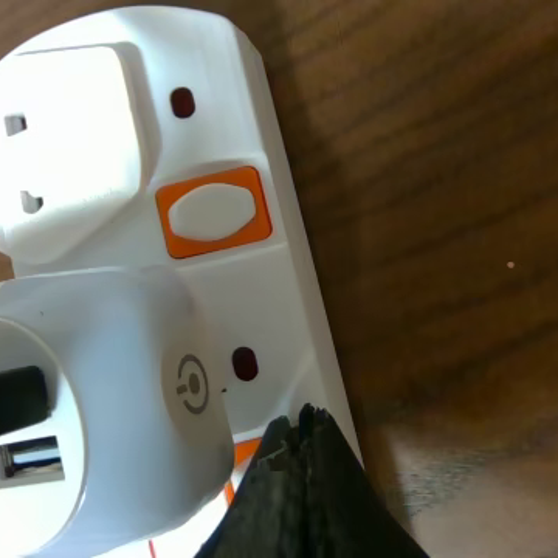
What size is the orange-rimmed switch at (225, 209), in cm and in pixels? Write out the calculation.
Real span ≈ 2.2 cm
Opposite edges: (161, 225), (264, 200)
Apparent span = √((264 - 161)² + (225 - 200)²) = 106 px
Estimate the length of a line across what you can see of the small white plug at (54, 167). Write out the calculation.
Real span ≈ 4.4 cm
Opposite edges: (30, 53), (71, 247)
Apparent span = √((71 - 30)² + (247 - 53)²) = 198 px
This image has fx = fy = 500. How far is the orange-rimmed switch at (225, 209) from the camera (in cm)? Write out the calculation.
Depth = focal length · real span / apparent span = 500 · 2.2 / 106 = 10.4 cm
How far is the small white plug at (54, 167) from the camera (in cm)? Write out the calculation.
Depth = focal length · real span / apparent span = 500 · 4.4 / 198 = 11.1 cm
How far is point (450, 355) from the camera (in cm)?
11.0
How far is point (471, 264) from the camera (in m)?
0.109
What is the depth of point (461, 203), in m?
0.109
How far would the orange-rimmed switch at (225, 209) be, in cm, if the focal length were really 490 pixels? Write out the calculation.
Depth = focal length · real span / apparent span = 490 · 2.2 / 106 = 10.2 cm
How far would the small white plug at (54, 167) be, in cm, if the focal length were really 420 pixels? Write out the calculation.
Depth = focal length · real span / apparent span = 420 · 4.4 / 198 = 9.3 cm
